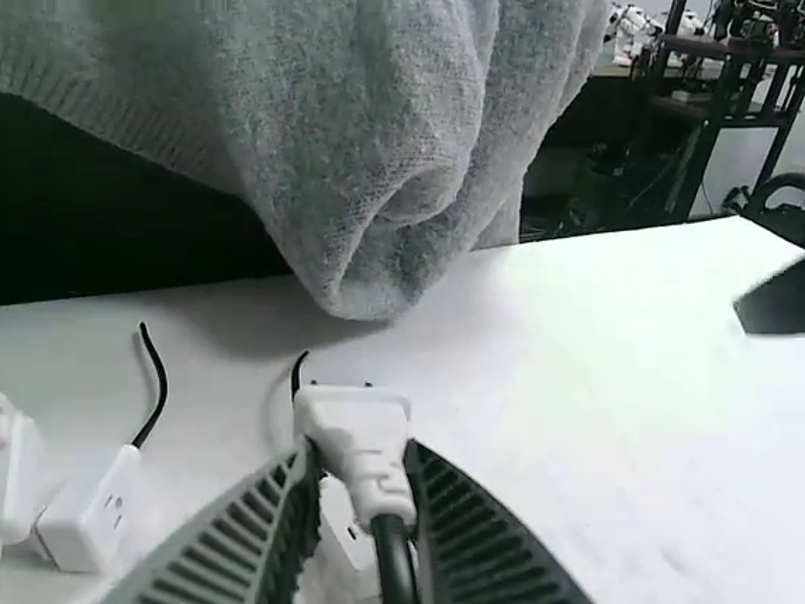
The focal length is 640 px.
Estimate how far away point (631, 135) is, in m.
2.116
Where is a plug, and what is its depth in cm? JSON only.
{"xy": [80, 528], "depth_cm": 23.5}
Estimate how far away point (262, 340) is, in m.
0.405
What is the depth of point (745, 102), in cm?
186.7
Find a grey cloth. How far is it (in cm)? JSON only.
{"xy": [377, 127], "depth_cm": 33.1}
